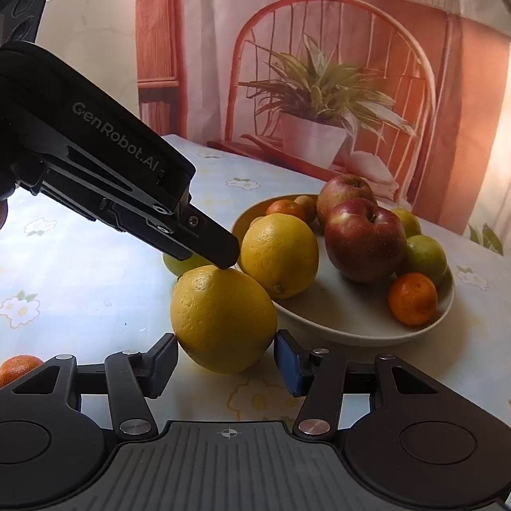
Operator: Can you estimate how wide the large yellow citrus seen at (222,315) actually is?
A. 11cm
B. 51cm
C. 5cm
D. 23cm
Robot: C
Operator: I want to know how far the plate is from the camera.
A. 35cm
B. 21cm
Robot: B
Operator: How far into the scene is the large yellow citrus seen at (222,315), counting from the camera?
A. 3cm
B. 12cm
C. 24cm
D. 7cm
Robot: B
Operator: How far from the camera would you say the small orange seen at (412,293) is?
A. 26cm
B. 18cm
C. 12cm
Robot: B
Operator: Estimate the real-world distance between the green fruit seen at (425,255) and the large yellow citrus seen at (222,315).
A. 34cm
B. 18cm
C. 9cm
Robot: B
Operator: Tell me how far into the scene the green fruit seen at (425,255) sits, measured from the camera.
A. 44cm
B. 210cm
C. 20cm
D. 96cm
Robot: C
